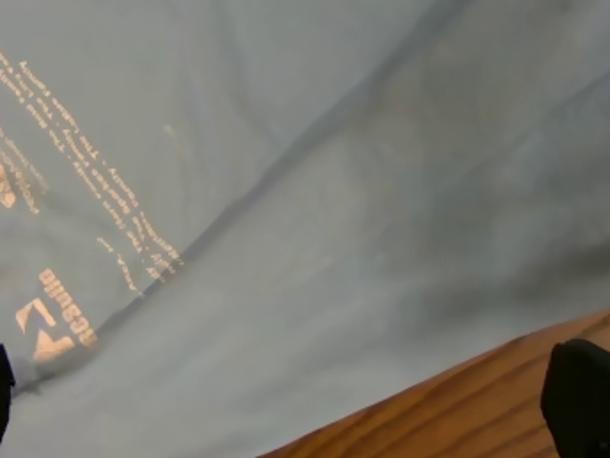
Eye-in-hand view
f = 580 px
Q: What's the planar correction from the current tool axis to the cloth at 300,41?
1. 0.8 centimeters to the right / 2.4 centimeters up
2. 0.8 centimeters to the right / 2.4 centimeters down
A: 1. 0.8 centimeters to the right / 2.4 centimeters up
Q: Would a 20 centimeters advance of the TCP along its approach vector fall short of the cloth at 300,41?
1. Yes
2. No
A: 2. No
